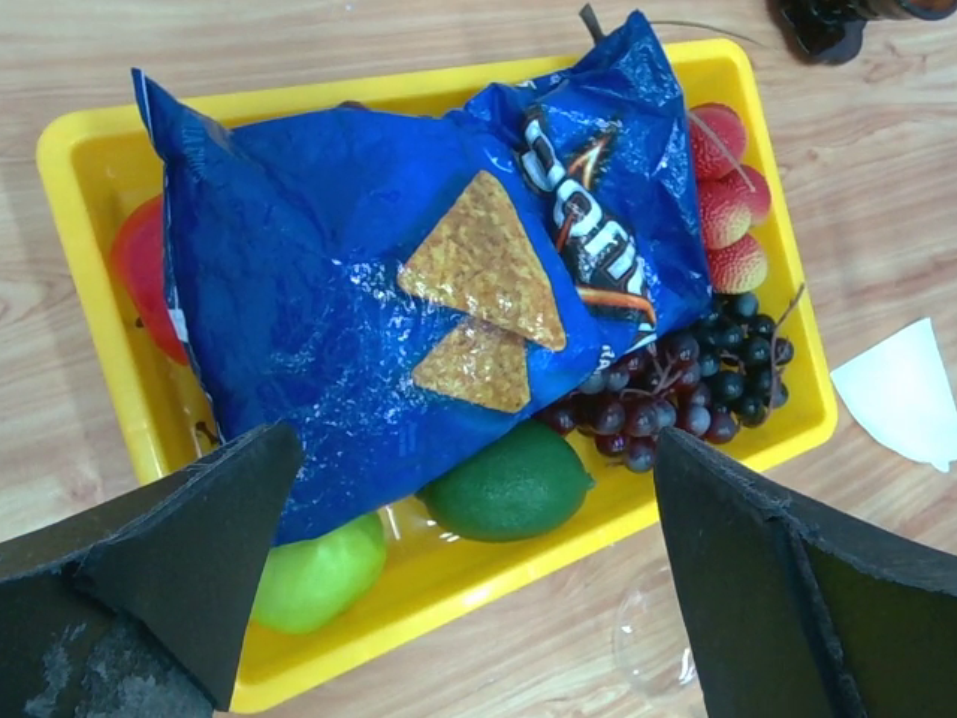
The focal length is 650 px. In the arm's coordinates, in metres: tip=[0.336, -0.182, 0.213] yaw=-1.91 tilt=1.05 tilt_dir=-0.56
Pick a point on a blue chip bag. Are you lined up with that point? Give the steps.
Blue chip bag: pixel (423, 262)
Going straight down, the gripper lands at: (375, 439)
Offset right in the image ≈ 0.011 m
Offset up in the image ≈ 0.062 m
Image right, in the arm's axes = (cos(yaw), sin(yaw)) = (cos(-1.91), sin(-1.91)) = (-0.333, -0.943)
Image up, in the arm's axes = (-sin(yaw), cos(yaw)) = (0.943, -0.333)
Move = offset right · image right + offset up · image up = 0.011 · (-0.333, -0.943) + 0.062 · (0.943, -0.333) = (0.055, -0.031) m
New position = tip + move = (0.336, -0.182) + (0.055, -0.031) = (0.391, -0.213) m
Length of the move = √(0.055² + (-0.031)²) = 0.063 m
Lined up (within 0.02 m)? 0.063 ≥ 0.02, so no
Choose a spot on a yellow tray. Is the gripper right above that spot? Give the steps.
Yellow tray: pixel (446, 576)
Going straight down, the gripper lands at: (375, 439)
Offset right in the image ≈ 0.053 m
Offset up in the image ≈ -0.065 m
Image right, in the arm's axes = (cos(yaw), sin(yaw)) = (cos(-1.91), sin(-1.91)) = (-0.333, -0.943)
Image up, in the arm's axes = (-sin(yaw), cos(yaw)) = (0.943, -0.333)
Move = offset right · image right + offset up · image up = 0.053 · (-0.333, -0.943) + (-0.065) · (0.943, -0.333) = (-0.079, -0.028) m
New position = tip + move = (0.336, -0.182) + (-0.079, -0.028) = (0.257, -0.210) m
Length of the move = √((-0.079)² + (-0.028)²) = 0.084 m
Lined up (within 0.02 m)? 0.084 ≥ 0.02, so no
